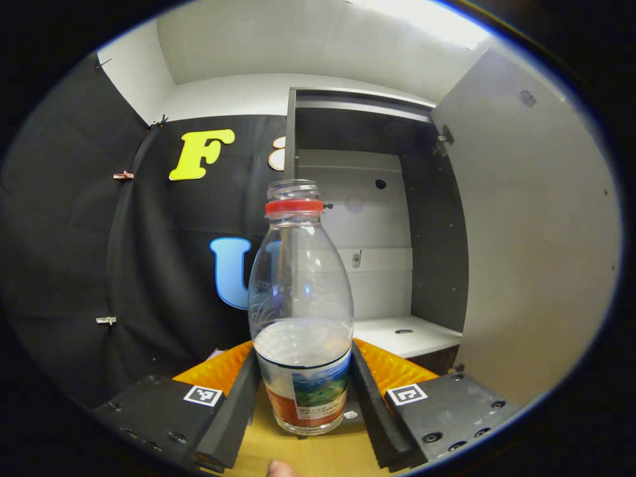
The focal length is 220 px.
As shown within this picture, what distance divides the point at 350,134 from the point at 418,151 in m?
0.21

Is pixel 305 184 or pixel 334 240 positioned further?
pixel 334 240

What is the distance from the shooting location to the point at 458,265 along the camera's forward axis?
392 millimetres

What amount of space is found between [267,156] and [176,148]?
462 millimetres

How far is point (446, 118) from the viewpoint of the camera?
35.8cm

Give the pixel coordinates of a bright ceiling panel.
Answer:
[424,22]

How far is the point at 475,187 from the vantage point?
0.33m

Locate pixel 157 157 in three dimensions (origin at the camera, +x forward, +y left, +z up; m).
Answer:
(0.725, 0.756, 0.448)

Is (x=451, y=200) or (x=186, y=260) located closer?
(x=451, y=200)

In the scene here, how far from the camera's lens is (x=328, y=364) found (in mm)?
92

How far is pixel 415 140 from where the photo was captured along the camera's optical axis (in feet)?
1.77

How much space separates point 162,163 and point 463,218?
3.745ft

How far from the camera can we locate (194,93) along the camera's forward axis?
843 millimetres

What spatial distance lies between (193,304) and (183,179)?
23.50 inches

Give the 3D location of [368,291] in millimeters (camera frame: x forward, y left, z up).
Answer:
(594, -151, -175)

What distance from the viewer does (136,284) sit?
2.043 ft

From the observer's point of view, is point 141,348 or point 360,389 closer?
point 360,389

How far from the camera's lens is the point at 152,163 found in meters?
0.71
